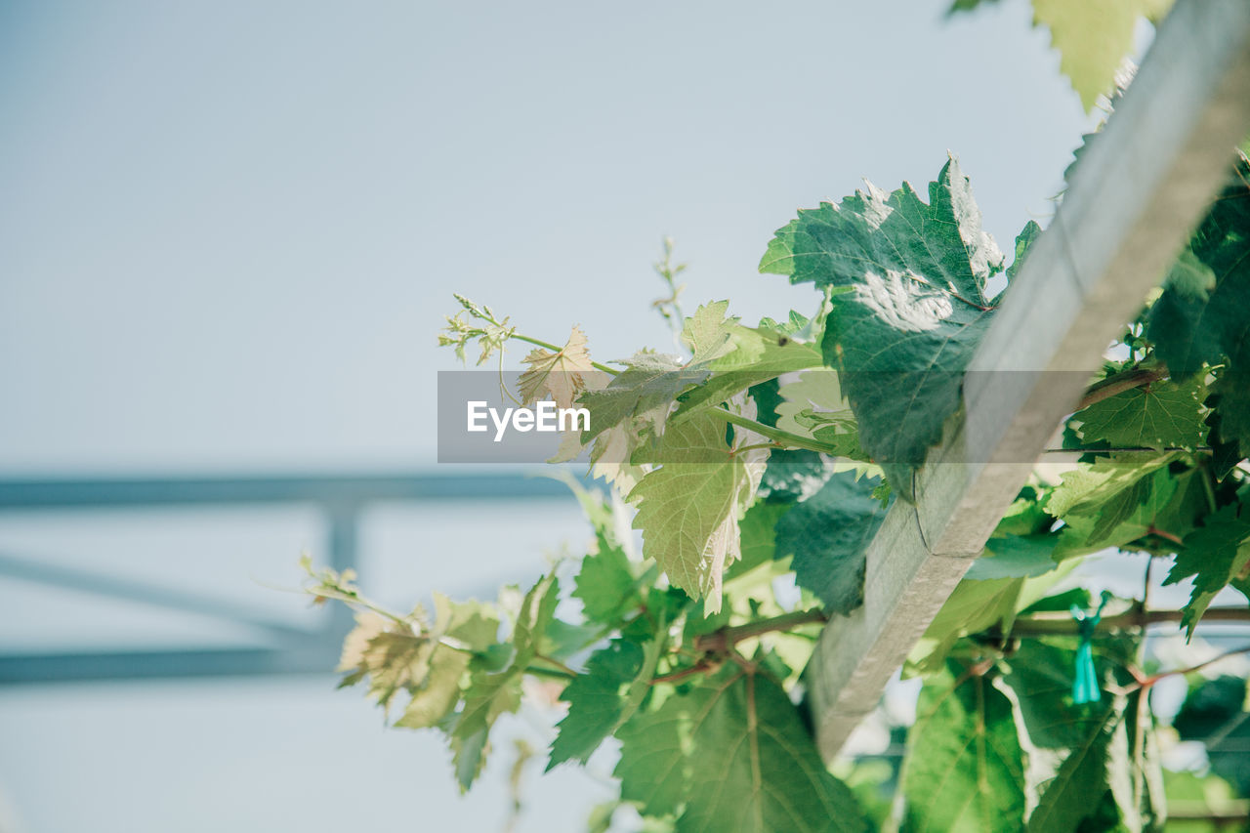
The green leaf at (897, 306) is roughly 111 millimetres across.
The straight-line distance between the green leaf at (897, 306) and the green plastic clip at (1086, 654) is 258 millimetres.
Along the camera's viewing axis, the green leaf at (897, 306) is 431 millimetres out.
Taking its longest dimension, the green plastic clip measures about 56 millimetres.
